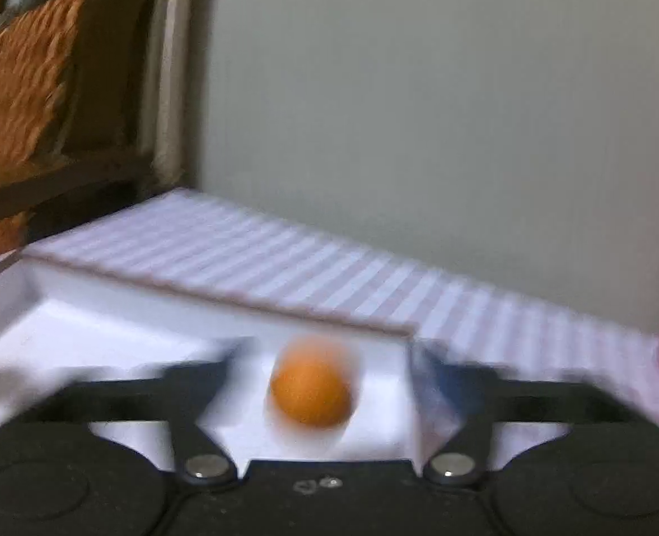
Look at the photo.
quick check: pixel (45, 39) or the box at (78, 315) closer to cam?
Pretty sure it's the box at (78, 315).

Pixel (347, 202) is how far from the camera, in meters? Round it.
It's about 0.54 m away.

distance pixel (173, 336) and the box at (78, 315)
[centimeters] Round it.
Straight line: 9 cm.

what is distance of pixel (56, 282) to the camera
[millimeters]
Roughly 294 mm from the viewpoint.

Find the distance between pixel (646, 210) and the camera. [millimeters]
About 354 mm from the camera.

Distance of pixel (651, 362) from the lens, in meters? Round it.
Pixel (651, 362) sits about 0.32 m away.

